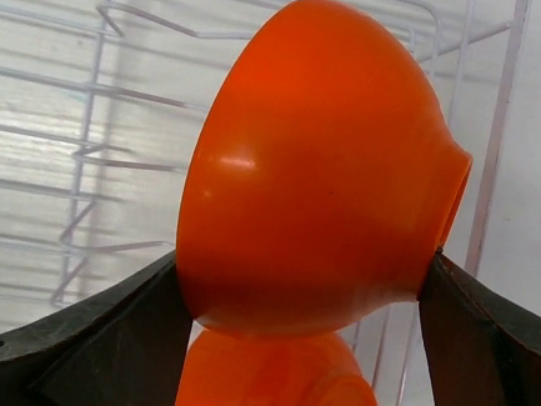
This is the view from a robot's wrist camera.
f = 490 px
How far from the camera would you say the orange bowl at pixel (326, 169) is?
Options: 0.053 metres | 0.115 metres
0.115 metres
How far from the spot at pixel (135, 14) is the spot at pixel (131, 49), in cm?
2.0 centimetres
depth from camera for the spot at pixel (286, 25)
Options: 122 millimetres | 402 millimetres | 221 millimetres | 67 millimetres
122 millimetres
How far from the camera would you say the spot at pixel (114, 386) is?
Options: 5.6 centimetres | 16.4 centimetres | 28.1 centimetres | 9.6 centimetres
9.6 centimetres
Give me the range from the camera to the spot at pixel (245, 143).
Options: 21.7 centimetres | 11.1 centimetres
11.1 centimetres
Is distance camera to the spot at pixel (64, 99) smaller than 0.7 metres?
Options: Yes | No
Yes
